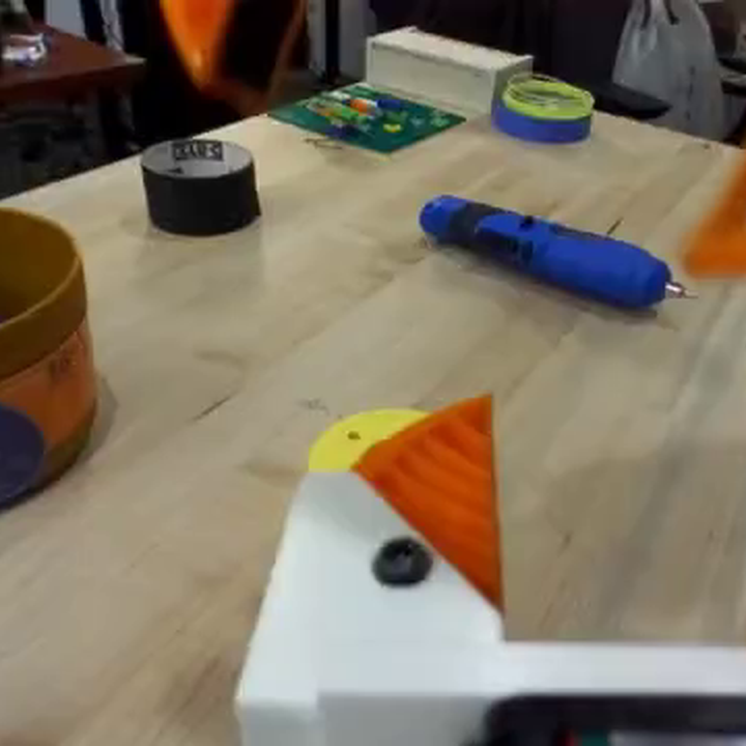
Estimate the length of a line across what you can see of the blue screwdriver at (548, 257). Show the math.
Real size: about 4.6 cm
Endpoints: (541, 281), (559, 224)
Size in pixels = sqrt((559 - 541)^2 + (281 - 224)^2) = 60 px
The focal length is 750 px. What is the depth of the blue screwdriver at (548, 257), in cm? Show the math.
Depth = focal length * real size / size in pixels = 750 * 4.6 / 60 = 57.5 cm
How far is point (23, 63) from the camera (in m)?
1.220
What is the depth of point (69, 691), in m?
0.289
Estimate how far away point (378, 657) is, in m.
0.106
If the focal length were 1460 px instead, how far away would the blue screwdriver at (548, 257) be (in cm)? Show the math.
Depth = focal length * real size / size in pixels = 1460 * 4.6 / 60 = 111.9 cm
